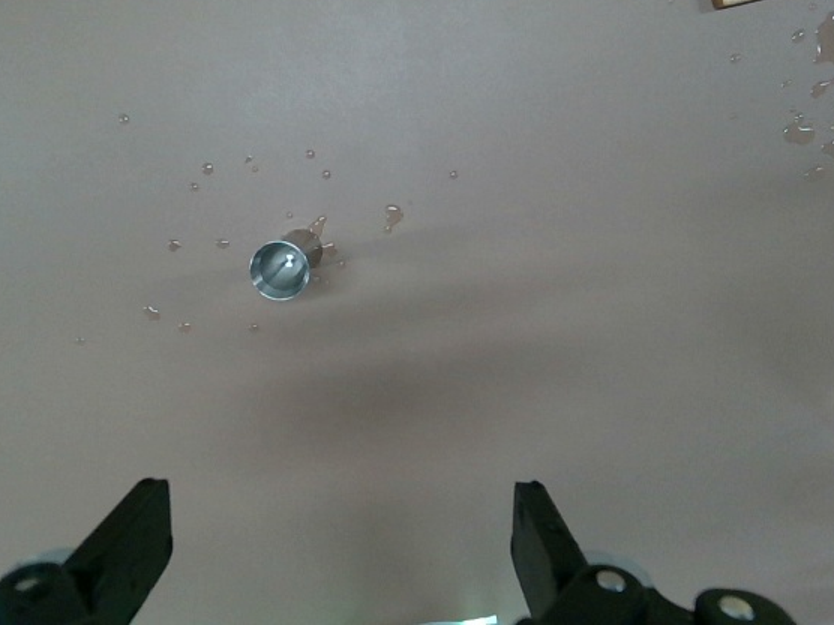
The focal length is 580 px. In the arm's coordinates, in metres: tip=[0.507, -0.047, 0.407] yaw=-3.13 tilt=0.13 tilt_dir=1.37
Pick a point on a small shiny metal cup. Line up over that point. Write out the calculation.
Small shiny metal cup: at (281, 264)
Spot straight below the gripper: (383, 243)
Gap right in the picture ≈ -0.080 m
Gap up in the picture ≈ 0.002 m
Picture right, in the arm's axes = (cos(yaw), sin(yaw)) = (cos(-3.13), sin(-3.13)) = (-1.000, -0.012)
Picture up, in the arm's axes = (-sin(yaw), cos(yaw)) = (0.012, -1.000)
Move = gap right * picture right + gap up * picture up = -0.080 * (-1.000, -0.012) + 0.002 * (0.012, -1.000) = (0.080, -0.001) m
New position = tip + move = (0.507, -0.047) + (0.080, -0.001) = (0.587, -0.048) m
Length of the move = sqrt(0.080^2 + (-0.001)^2) = 0.080 m
Lined up to begin with (within 0.02 m)? 0.080 >= 0.02, so no
